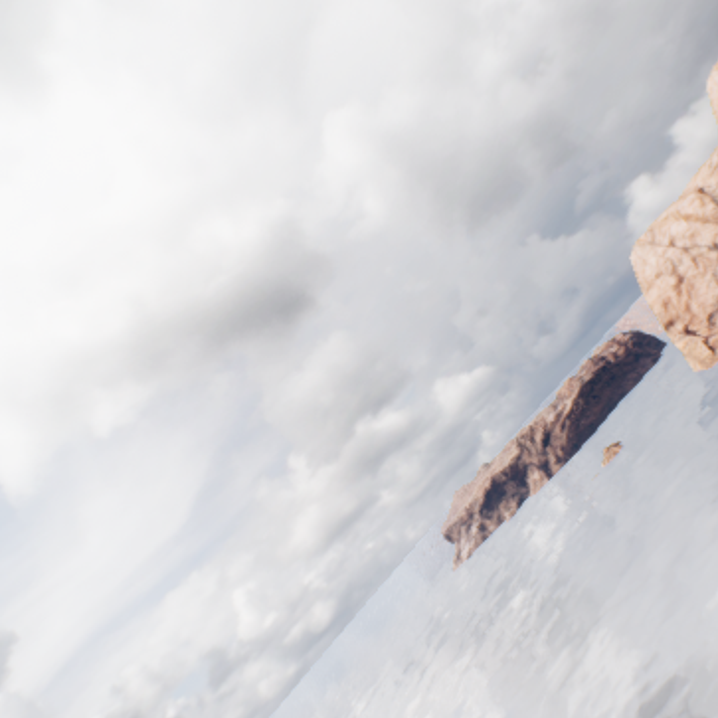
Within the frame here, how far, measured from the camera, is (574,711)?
2639 inches

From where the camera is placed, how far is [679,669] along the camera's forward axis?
2195 inches

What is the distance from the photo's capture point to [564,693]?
2847 inches

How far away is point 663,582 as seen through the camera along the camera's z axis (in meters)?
71.4
